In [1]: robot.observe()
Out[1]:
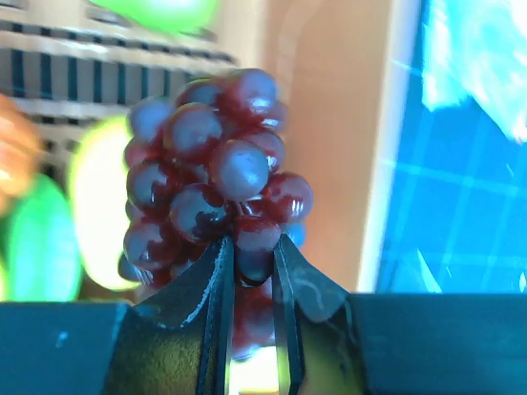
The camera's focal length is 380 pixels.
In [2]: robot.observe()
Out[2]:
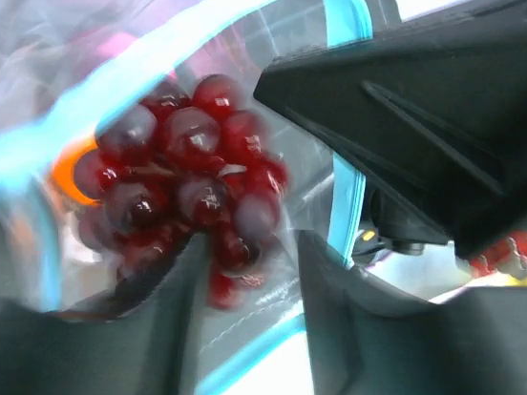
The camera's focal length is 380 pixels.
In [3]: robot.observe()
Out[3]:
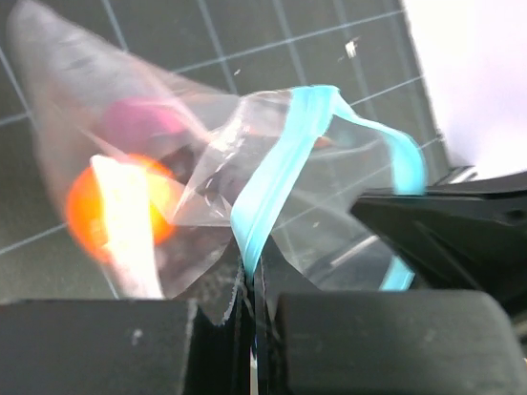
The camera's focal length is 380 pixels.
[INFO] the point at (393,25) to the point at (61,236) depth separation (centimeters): 22.4
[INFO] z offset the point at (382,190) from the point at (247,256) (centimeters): 9.7
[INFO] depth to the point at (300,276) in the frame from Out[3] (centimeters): 9.4
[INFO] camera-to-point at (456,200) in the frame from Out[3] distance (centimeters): 17.4
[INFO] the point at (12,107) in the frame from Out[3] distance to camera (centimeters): 33.9
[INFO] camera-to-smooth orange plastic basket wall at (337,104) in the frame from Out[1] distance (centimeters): 23.8
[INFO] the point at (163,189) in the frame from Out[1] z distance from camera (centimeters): 13.1
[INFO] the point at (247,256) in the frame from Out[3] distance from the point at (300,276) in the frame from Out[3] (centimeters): 2.1
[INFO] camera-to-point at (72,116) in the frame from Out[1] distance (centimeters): 26.5
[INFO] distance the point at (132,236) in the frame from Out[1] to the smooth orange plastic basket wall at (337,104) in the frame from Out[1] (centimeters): 15.9
